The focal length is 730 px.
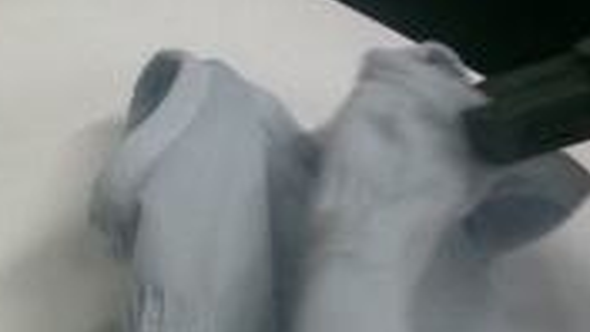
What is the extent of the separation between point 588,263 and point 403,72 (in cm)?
19.4

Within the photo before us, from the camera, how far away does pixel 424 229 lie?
0.230 m

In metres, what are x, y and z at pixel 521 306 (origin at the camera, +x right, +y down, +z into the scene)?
(0.101, 0.064, 0.358)

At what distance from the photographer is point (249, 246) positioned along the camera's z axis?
23.0cm

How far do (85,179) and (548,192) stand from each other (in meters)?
0.196

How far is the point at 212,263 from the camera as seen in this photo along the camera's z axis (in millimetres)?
219

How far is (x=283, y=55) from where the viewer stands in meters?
0.475

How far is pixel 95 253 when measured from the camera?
300 millimetres

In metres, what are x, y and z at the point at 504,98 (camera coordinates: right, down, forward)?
(0.067, -0.023, 0.253)

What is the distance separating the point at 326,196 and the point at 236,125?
0.155 ft

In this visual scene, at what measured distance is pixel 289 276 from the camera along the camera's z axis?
0.236 meters

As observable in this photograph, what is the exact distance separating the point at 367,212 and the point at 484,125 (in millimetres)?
51

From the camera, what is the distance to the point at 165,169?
0.236 m

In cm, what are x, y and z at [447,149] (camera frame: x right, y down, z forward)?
(4.8, -0.6, 24.8)

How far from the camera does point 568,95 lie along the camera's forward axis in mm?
246

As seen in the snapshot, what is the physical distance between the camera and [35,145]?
0.339 m

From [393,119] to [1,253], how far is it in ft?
0.534
